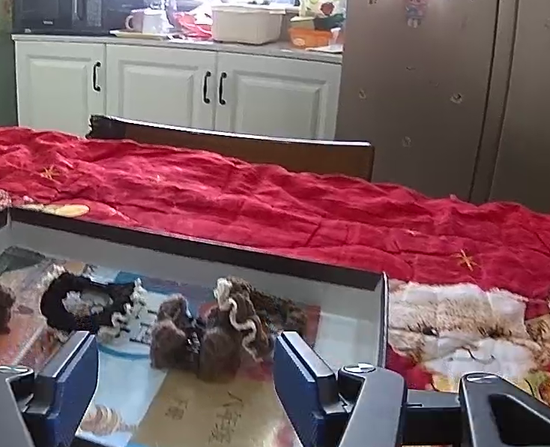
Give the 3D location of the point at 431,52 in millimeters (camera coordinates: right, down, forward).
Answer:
(408, -425, 1342)

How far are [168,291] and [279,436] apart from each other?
0.523 ft

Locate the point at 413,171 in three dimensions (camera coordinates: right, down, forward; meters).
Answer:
(0.372, -0.136, 1.463)

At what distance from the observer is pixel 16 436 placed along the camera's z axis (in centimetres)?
6.7

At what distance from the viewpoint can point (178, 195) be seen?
23.07 inches

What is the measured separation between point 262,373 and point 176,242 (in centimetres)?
13.5

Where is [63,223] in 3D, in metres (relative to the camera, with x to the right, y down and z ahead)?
(-0.173, 0.001, 0.435)

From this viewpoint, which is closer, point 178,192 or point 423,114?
point 178,192

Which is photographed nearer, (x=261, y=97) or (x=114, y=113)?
(x=261, y=97)

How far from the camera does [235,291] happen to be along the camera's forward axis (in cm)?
33.9

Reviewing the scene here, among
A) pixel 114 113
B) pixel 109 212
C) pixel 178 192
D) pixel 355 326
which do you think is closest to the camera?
pixel 355 326

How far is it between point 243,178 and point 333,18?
1.41m

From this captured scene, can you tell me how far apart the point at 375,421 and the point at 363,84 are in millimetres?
1413

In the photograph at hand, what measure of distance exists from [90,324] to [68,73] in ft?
6.29

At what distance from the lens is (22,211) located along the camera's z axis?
17.25 inches

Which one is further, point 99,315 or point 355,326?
point 355,326

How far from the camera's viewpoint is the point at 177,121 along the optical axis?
1970 mm

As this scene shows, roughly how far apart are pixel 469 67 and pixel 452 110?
0.12m

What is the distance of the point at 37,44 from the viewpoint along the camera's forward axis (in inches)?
78.78

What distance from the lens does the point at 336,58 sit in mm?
1737

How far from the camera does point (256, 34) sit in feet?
6.25

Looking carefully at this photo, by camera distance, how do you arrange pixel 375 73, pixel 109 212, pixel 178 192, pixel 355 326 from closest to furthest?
pixel 355 326, pixel 109 212, pixel 178 192, pixel 375 73

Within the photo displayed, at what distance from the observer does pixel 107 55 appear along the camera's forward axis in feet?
6.38
